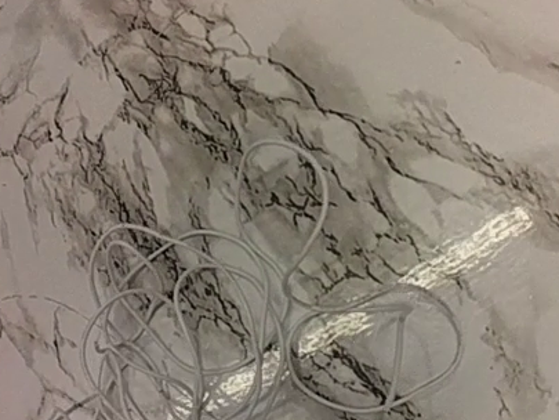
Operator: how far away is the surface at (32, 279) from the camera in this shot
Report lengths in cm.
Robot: Roughly 20.7 cm.
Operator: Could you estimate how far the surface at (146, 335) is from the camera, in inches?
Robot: Its depth is about 7.4 in.
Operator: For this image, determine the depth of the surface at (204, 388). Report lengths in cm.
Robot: Roughly 17.7 cm.
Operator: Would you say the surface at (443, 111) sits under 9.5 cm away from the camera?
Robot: No
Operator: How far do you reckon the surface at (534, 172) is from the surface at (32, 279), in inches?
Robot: I get 8.9 in.
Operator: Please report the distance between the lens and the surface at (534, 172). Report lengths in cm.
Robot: The surface at (534, 172) sits about 16.5 cm away.
